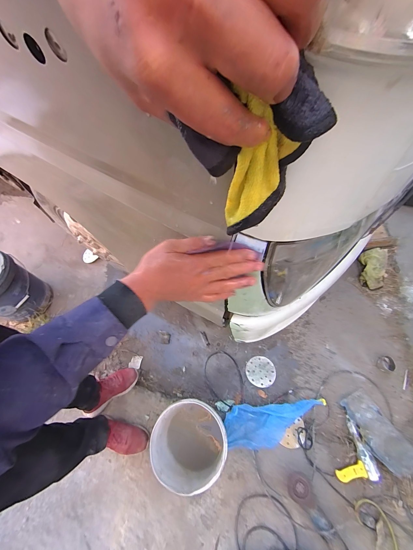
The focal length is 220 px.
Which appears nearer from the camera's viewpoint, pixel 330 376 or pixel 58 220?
pixel 330 376

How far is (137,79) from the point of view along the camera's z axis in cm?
11.4

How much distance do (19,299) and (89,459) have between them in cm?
85.5

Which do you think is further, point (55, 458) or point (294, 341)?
point (294, 341)

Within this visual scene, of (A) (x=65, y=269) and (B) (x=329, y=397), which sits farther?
(A) (x=65, y=269)

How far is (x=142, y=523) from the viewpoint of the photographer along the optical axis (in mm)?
855

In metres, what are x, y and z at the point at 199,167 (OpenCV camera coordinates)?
(-0.008, -0.121, 0.251)

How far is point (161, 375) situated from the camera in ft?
3.827

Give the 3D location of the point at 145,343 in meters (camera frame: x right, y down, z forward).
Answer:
(-0.330, 0.375, 1.217)

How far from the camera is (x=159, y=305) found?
129.6 cm

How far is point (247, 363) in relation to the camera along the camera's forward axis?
1.115m

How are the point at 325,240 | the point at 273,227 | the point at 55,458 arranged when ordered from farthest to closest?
the point at 55,458, the point at 325,240, the point at 273,227

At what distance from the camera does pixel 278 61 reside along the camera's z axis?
0.323ft

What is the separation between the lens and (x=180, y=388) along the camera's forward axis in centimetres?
109.5

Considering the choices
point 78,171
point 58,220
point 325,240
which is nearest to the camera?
point 325,240

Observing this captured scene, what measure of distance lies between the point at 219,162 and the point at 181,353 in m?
1.144

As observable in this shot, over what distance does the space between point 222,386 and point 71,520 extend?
0.768 metres

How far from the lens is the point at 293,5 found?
87 millimetres

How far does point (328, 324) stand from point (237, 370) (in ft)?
1.715

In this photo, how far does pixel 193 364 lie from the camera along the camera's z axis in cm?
114.8

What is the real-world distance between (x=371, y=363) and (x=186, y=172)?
4.040 ft

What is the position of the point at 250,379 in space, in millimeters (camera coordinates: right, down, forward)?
(214, 501, 1075)

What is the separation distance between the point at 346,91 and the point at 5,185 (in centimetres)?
270.0
